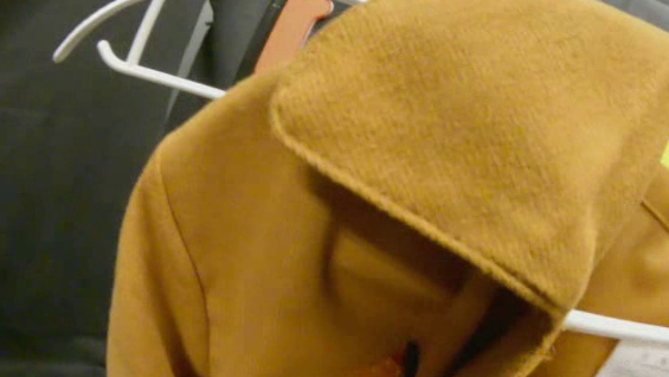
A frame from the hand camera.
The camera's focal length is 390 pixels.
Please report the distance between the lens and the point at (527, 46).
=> ~2.5 inches
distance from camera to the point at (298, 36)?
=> ~27.1 inches
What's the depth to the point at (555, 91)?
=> ~2.4 inches
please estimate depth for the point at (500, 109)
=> ~2.4 inches
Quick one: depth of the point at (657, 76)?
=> ~2.4 inches
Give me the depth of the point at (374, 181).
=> ~2.6 inches
